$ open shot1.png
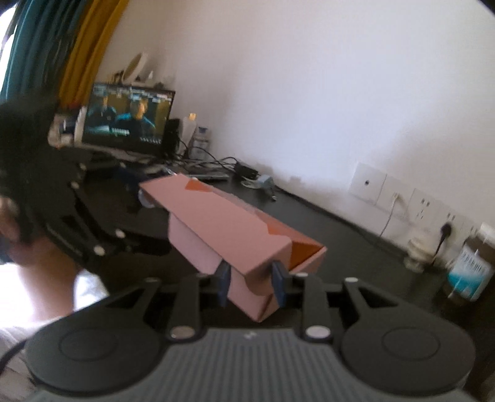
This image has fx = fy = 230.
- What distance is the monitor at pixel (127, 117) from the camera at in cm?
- about 68.6 cm
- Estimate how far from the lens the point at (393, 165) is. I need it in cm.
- about 49.4 cm
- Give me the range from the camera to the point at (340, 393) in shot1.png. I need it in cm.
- about 3.2 cm
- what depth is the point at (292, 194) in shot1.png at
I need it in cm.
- about 63.3 cm
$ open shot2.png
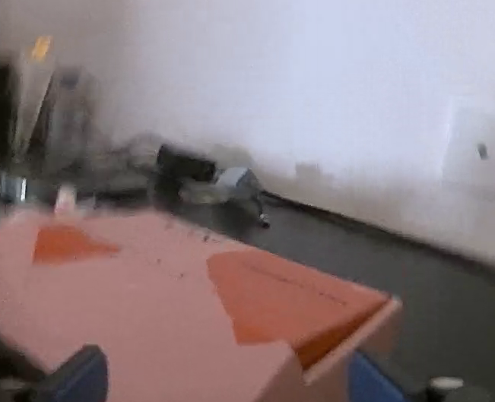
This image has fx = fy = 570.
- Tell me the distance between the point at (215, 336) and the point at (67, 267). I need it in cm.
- about 8.1 cm
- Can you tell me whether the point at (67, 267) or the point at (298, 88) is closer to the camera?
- the point at (67, 267)
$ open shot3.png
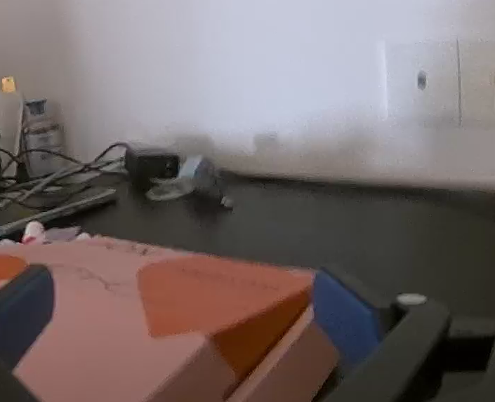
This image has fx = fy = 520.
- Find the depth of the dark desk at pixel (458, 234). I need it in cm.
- about 42.7 cm
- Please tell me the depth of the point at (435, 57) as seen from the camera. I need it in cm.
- about 51.9 cm
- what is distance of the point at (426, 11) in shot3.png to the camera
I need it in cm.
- about 50.9 cm
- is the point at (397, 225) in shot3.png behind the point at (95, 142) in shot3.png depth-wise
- no
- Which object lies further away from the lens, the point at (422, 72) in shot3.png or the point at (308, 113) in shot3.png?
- the point at (308, 113) in shot3.png
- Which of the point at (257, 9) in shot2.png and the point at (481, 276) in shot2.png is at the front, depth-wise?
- the point at (481, 276) in shot2.png
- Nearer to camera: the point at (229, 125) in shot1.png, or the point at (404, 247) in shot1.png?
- the point at (404, 247) in shot1.png
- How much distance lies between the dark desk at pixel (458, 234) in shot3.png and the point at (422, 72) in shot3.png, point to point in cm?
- about 19.7 cm
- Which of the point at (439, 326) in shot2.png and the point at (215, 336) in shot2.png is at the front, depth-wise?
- the point at (215, 336) in shot2.png
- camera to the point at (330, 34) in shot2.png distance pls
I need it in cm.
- about 65.7 cm
